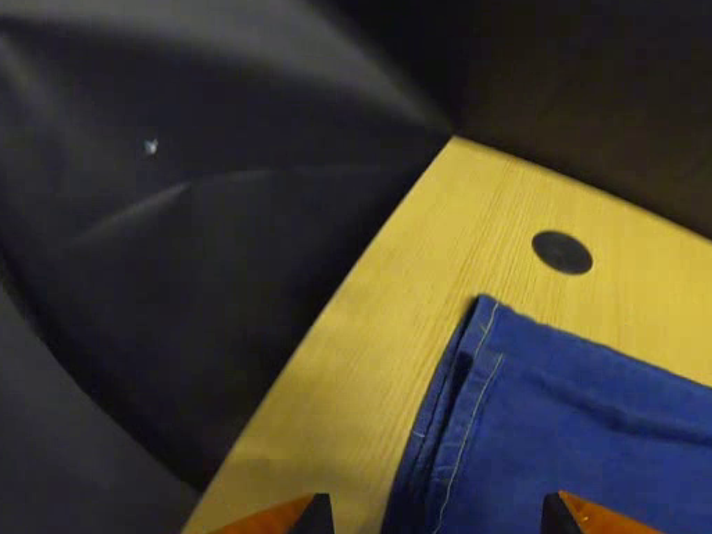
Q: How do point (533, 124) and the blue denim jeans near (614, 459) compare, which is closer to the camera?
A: The blue denim jeans near (614, 459)
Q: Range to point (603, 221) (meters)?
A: 0.378 meters
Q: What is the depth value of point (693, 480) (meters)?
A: 0.182 meters
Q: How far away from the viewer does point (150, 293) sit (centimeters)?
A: 36.2 centimeters
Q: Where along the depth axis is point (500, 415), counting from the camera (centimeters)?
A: 22.0 centimeters
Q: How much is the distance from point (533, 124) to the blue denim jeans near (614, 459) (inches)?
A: 13.3 inches
